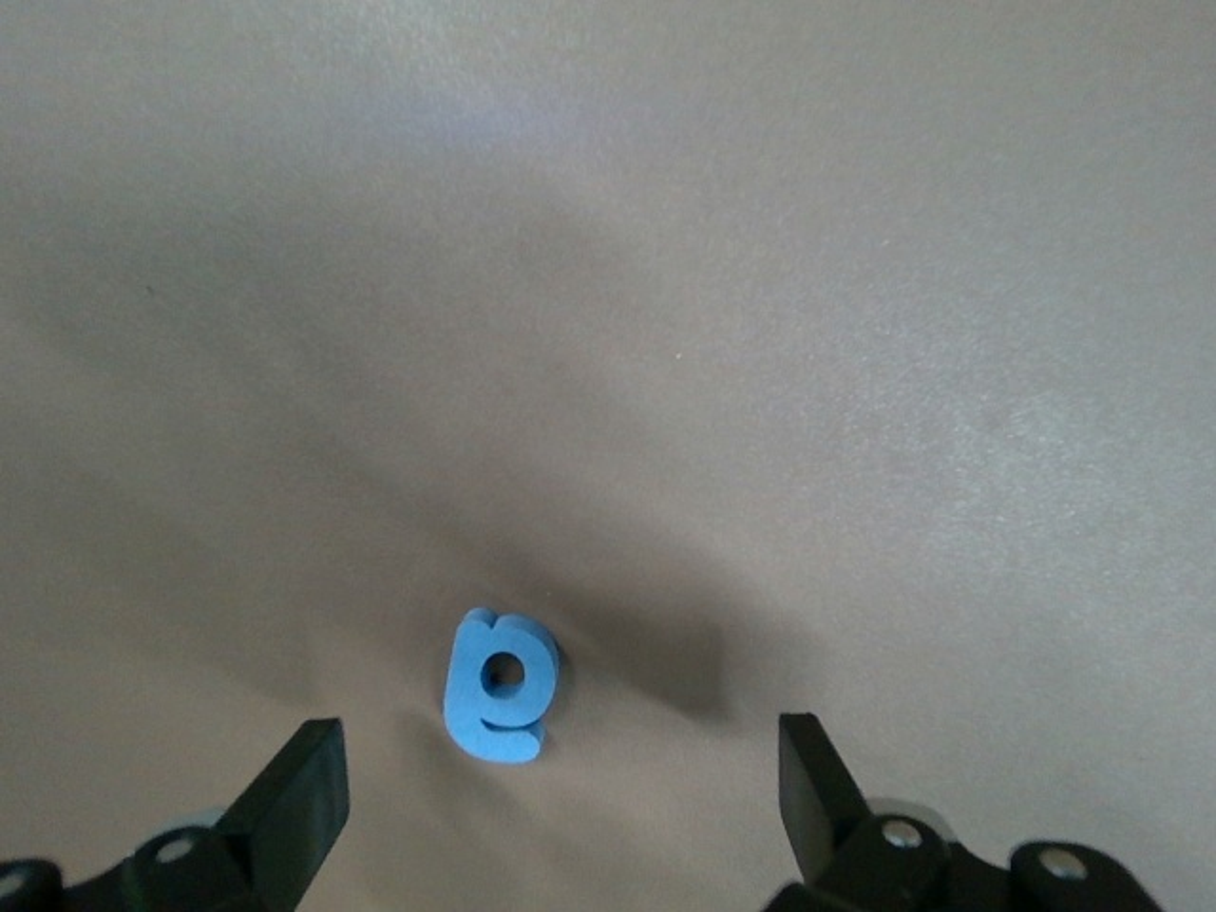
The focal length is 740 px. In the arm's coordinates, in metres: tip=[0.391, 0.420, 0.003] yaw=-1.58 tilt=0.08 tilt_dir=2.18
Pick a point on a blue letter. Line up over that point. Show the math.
Blue letter: pixel (491, 717)
Going straight down, the gripper lands at: (567, 712)
Offset right in the image ≈ -0.016 m
Offset up in the image ≈ 0.004 m
Image right, in the arm's axes = (cos(yaw), sin(yaw)) = (cos(-1.58), sin(-1.58)) = (-0.009, -1.000)
Image up, in the arm's axes = (-sin(yaw), cos(yaw)) = (1.000, -0.009)
Move = offset right × image right + offset up × image up = -0.016 × (-0.009, -1.000) + 0.004 × (1.000, -0.009) = (0.004, 0.016) m
New position = tip + move = (0.391, 0.420) + (0.004, 0.016) = (0.395, 0.436) m
Distance to move = √(0.004² + 0.016²) = 0.016 m
Lined up before the move (within 0.02 m)? 0.016 < 0.02, so yes
